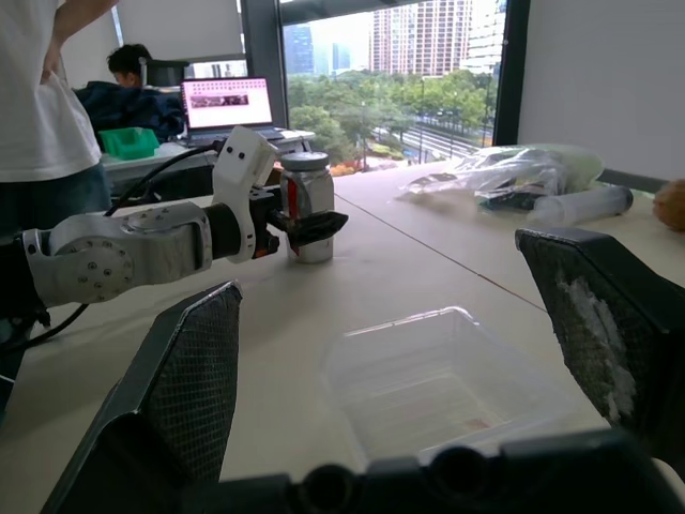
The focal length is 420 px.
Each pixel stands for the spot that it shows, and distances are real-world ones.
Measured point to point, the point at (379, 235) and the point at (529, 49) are 650 mm apart.
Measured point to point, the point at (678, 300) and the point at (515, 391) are 211 mm apart.
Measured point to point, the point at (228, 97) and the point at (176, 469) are 1710 mm apart.
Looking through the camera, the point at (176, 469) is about 65 mm away.
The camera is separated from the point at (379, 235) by 526 mm.
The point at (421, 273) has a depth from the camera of 427 mm.
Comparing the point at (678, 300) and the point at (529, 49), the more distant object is the point at (529, 49).
